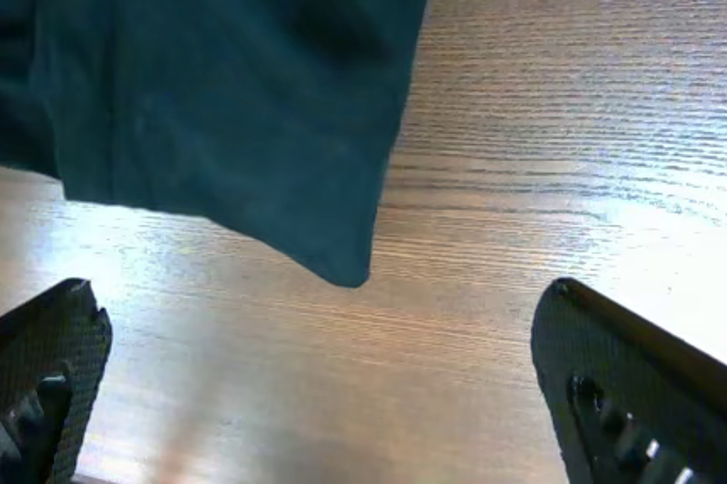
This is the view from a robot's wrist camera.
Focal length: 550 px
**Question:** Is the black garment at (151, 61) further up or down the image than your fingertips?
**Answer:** In the image, the black garment at (151, 61) appears further up.

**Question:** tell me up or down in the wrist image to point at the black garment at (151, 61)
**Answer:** Needs to go up.

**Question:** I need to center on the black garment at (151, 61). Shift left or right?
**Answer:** The answer is left.

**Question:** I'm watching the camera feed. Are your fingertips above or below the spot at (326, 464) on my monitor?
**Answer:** In the picture, the fingertips are above the spot at (326, 464).

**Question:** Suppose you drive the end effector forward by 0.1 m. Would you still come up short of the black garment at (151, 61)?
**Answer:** yes

